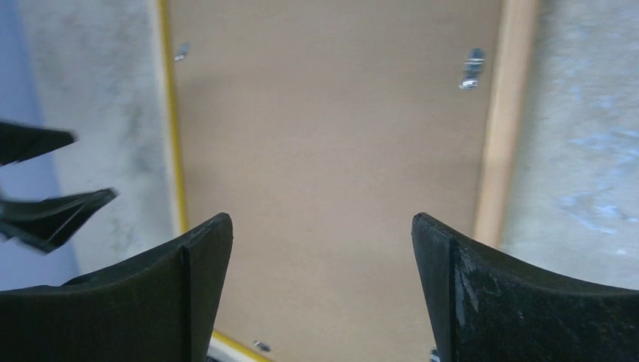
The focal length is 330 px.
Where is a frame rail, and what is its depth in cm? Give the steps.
Location: (497, 151)
Endpoints: (487, 119), (519, 124)
Size in the image = sqrt((519 - 487)**2 + (124 - 119)**2) = 32 px
Actual size ~ 1.9 cm
Depth = focal length * actual size / size in the image = 330 * 1.9 / 32 = 19.6 cm
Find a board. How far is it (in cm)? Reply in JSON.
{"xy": [324, 136], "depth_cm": 27.1}
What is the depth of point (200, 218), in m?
0.381
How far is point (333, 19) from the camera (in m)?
0.244
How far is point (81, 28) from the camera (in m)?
0.437
